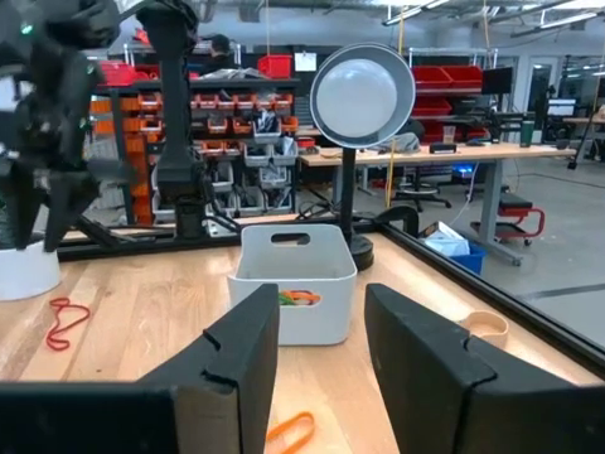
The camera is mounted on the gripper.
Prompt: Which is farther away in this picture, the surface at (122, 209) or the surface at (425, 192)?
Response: surface at (425, 192)

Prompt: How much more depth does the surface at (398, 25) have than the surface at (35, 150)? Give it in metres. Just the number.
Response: 4.59

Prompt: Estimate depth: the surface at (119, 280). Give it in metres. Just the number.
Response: 0.60

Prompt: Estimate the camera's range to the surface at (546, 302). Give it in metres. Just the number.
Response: 2.32

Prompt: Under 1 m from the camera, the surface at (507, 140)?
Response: No.

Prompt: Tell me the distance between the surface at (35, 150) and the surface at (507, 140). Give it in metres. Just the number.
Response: 3.38

